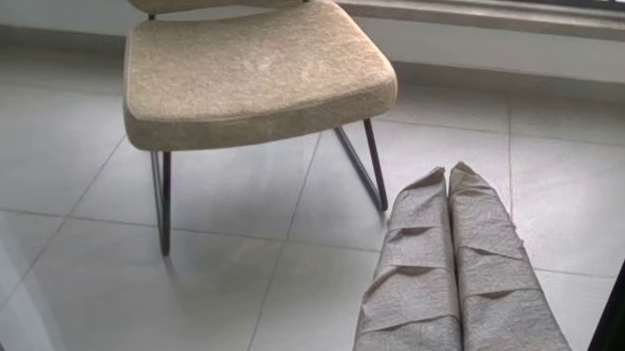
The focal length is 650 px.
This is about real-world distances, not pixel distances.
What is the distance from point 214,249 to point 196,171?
0.280 m

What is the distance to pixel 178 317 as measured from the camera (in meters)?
1.456

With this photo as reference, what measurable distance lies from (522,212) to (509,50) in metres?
0.568

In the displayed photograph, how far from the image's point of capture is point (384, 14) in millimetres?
1950

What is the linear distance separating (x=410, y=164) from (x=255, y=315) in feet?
1.978

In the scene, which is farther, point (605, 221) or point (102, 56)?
point (102, 56)

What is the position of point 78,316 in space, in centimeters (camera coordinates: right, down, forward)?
(-49.3, 30.9, 147.6)

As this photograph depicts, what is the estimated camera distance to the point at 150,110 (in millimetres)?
1377

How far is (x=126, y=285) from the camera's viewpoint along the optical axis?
5.028 ft

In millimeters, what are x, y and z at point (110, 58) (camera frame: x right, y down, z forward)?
(-613, -357, 2193)

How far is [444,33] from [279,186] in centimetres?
68.4

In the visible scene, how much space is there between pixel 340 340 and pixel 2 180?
3.322ft

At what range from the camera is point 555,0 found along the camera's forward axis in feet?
6.132

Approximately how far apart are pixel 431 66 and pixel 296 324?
0.975 metres

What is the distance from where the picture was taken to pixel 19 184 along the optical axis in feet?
5.886

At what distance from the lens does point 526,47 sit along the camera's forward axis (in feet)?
6.215

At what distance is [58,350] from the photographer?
1418mm

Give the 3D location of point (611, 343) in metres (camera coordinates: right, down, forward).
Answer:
(0.314, 0.176, 0.641)

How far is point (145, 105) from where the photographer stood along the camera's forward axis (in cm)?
139.0
